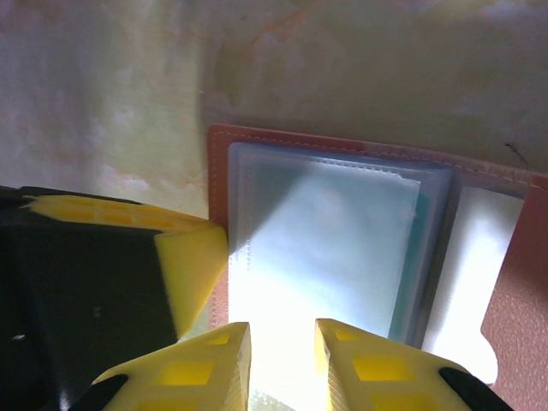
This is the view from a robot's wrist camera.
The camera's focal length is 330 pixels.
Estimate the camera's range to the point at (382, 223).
9.2 centimeters
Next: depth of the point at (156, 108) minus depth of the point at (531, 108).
6.1 centimeters
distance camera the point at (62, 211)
9.5 centimeters
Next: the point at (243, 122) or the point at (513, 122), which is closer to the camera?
the point at (513, 122)
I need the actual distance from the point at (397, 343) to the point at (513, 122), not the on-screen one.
6.1 centimeters
